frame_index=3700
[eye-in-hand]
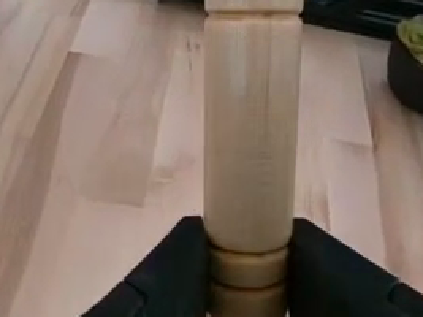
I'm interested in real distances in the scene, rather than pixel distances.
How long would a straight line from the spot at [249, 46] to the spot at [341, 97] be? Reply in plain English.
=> Estimated: 417 mm.
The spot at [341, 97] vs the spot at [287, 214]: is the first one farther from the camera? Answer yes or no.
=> Yes.
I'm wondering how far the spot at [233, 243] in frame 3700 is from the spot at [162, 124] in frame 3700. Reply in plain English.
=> I get 331 mm.
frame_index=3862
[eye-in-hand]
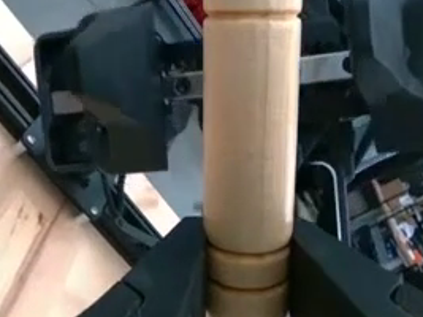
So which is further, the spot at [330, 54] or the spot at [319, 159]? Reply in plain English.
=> My answer is the spot at [319, 159].
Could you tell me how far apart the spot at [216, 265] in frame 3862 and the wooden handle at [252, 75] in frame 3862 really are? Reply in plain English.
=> Roughly 37 mm.
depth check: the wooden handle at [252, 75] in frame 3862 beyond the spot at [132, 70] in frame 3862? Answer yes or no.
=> No.
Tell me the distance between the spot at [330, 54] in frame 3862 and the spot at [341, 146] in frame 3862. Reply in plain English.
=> It comes to 46 mm.
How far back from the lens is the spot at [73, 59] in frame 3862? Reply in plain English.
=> Maybe 125 mm.
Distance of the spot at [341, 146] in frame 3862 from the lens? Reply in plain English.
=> 214 mm from the camera.
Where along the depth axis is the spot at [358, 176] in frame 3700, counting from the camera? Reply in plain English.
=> Approximately 425 mm.
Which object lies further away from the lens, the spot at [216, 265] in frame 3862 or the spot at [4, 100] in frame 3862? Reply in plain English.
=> The spot at [4, 100] in frame 3862 is more distant.
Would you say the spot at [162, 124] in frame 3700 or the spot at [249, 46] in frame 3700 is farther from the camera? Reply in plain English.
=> The spot at [162, 124] in frame 3700, by depth.
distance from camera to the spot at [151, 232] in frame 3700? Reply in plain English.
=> 355 mm or so.
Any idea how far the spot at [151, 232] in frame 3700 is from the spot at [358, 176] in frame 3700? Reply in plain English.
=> 181 mm or so.
